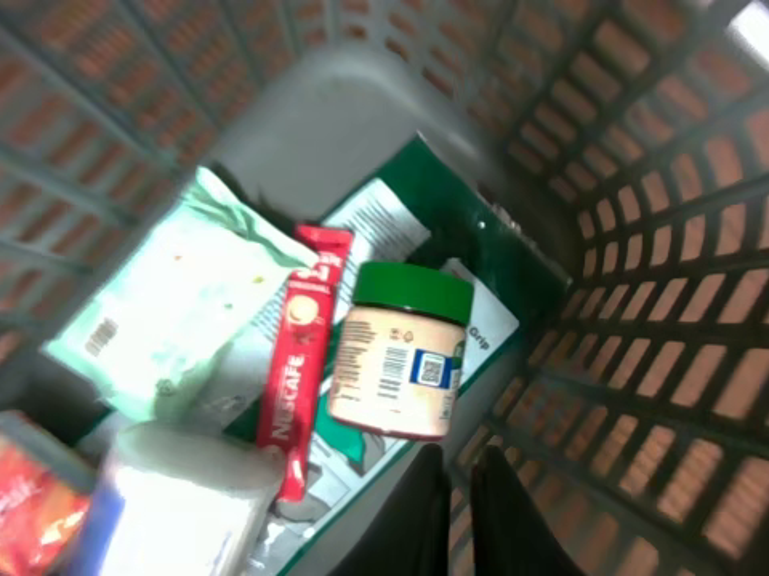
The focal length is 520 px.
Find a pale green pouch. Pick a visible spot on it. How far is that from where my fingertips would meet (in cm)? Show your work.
Where the fingertips would meet: at (449, 472), depth ≈ 9.5 cm
Pale green pouch: at (215, 261), depth ≈ 28.6 cm
Ahead = object depth − fingertip depth = 28.6 − 9.5 = 19.1 cm
Right of the fingertips ≈ -13.1 cm
Down from the fingertips ≈ -4.9 cm
Total distance = √(ahead² + right² + down²) = √(19.1² + (-13.1)² + (-4.9)²) = 23.7 cm
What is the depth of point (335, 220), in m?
0.32
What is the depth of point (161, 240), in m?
0.29
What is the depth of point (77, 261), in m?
0.27
